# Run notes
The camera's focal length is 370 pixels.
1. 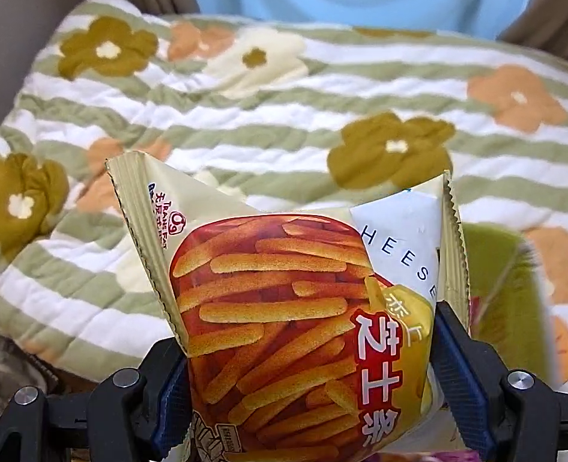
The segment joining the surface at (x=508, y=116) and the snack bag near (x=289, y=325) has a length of 89.9 cm.
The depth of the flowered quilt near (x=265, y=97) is 84.4 cm.
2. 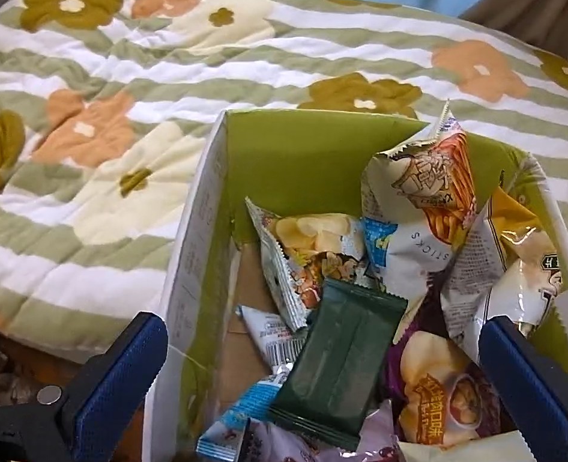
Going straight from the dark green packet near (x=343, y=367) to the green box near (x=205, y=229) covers 11.4 cm.
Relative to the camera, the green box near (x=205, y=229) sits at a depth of 22.2 cm.
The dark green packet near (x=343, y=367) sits 19.4 cm from the camera.
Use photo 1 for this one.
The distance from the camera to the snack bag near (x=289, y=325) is 7.9 cm.
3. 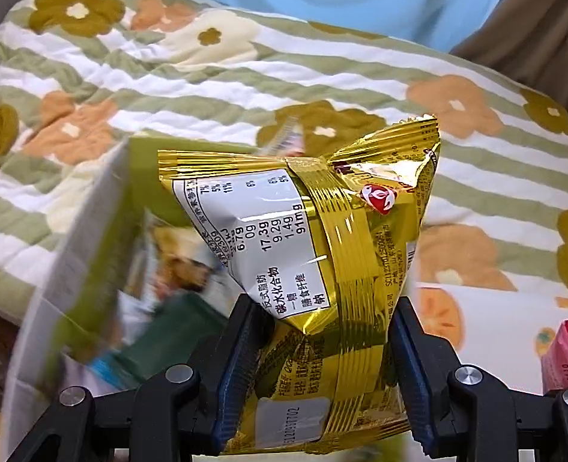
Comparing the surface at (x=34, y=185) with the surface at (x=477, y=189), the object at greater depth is the surface at (x=477, y=189).
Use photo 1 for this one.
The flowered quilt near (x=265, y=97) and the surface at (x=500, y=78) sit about 62.9 cm from each other.
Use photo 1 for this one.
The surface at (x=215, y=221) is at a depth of 8.7 cm.
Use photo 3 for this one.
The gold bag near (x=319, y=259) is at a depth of 8.4 cm.
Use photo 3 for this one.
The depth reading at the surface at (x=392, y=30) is 125.4 cm.
